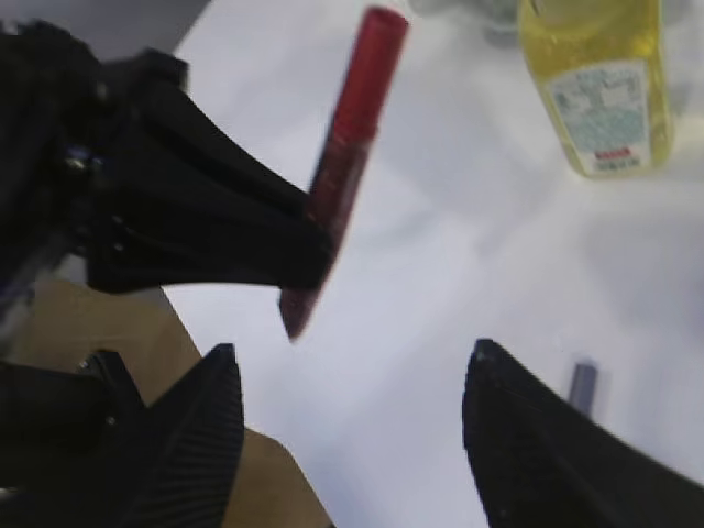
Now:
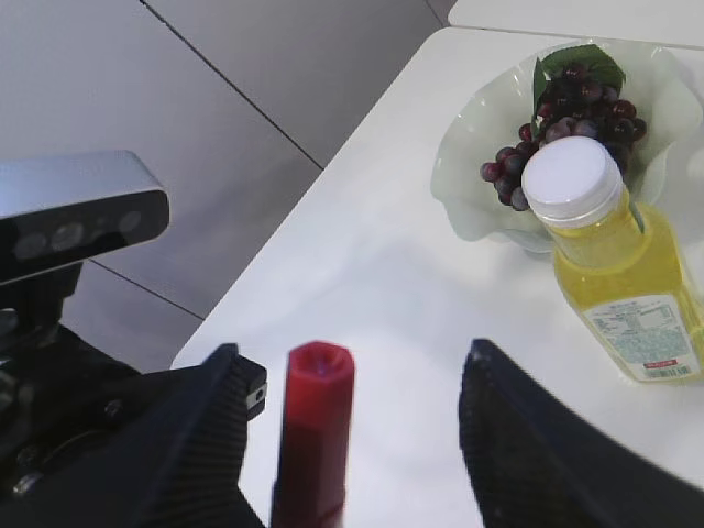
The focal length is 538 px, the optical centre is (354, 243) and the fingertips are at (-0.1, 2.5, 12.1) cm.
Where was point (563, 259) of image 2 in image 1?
[532, 11]
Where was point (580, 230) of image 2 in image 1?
out of view
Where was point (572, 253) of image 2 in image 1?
[544, 4]
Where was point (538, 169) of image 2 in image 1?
out of view
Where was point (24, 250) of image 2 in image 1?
out of view
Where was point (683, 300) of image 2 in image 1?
[654, 74]
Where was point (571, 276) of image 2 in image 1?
[538, 35]
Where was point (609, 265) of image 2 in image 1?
[585, 20]
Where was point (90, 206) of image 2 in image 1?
out of view
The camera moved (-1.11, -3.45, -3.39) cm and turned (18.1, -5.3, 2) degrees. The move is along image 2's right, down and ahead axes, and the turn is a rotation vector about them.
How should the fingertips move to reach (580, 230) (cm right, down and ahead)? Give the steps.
Same point in image 1: out of view, so can't triangulate
Depth: about 25.4 cm
Right of the camera = (x - centre x) * depth / focal length = (580 - 354) * 25.4 / 538 = 10.7 cm
Down from the camera = (y - centre y) * depth / focal length = (230 - 243) * 25.4 / 538 = -0.6 cm
From the fingertips = (right, down, depth) - fingertips = (10.7, -0.6, 25.4) - (-0.1, 2.5, 12.1) = (10.8, -3.1, 13.3) cm
Between the fingers? no
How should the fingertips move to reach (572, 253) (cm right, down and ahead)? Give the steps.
Same point in image 1: (544, 4)
Lens distortion: small
Without the rotation = (544, 4) rotated by (-18.1, 5.3, -2) degrees = (578, 176)
Shift in y = 176 - 253 = -77 px
Pixels from centre = 176 - 243 = -67 px
Depth = (focal length * move down - pixels from centre * move ahead) / shift = (538 * (-3.45) - (-67) * (-3.39)) / (-77) = (-1856.1 - 227.13) / (-77) = -2083.23 / (-77) = 27.1 cm
Right of the camera = (x - centre x) * depth / focal length = (572 - 354) * 27.1 / 538 = 11.0 cm
Down from the camera = (y - centre y) * depth / focal length = (253 - 243) * 27.1 / 538 = 0.5 cm
From the fingertips = (right, down, depth) - fingertips = (11.0, 0.5, 27.1) - (-0.1, 2.5, 12.1) = (11.1, -2.0, 15.0) cm
Between the fingers? no
